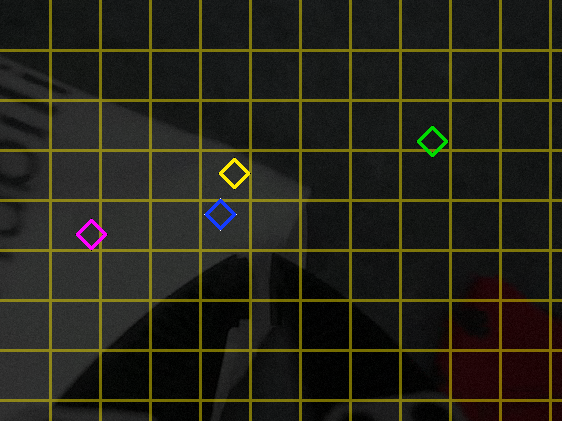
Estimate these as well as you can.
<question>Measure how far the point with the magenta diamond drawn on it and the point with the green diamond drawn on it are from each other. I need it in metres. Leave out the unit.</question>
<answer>0.122</answer>
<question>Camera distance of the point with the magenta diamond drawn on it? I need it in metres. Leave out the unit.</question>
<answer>0.150</answer>
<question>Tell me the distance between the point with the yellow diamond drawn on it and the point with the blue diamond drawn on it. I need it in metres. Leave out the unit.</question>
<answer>0.015</answer>
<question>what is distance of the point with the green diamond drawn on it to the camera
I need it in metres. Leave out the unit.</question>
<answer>0.166</answer>
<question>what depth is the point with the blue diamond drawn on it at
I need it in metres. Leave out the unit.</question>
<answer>0.154</answer>
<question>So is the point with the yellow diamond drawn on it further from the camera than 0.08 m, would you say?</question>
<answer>Yes</answer>
